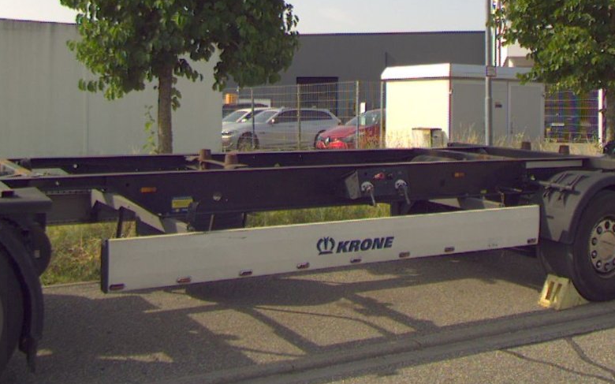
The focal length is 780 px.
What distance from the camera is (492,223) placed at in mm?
6026

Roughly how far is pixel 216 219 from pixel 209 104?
1054 cm

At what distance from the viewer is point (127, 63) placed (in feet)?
25.5

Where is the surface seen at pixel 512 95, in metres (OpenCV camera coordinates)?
(4.57, -2.08, 17.47)

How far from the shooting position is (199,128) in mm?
16331

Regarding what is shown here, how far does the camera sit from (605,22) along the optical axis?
447 inches

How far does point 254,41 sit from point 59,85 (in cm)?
779

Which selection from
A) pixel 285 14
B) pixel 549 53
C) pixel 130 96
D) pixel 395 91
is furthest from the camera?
pixel 395 91

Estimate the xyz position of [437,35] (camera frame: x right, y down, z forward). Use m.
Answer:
(11.58, -13.46, 69.33)

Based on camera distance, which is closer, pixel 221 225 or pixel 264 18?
pixel 221 225

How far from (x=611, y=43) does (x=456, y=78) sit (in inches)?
230

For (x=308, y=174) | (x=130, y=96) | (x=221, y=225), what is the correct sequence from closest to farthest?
(x=308, y=174) → (x=221, y=225) → (x=130, y=96)

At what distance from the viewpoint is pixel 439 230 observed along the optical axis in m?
5.76

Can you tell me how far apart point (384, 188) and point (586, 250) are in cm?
191

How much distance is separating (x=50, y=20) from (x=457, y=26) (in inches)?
2301

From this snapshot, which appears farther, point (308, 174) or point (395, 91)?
point (395, 91)

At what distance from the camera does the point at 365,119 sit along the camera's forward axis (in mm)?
18715

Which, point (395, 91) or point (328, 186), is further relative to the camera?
point (395, 91)

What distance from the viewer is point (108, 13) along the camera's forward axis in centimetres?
763

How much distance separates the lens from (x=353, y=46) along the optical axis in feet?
233

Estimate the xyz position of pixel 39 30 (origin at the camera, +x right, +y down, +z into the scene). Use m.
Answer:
(-5.13, -2.95, 14.38)

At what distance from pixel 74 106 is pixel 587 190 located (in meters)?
10.9

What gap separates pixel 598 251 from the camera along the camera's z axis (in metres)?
6.54
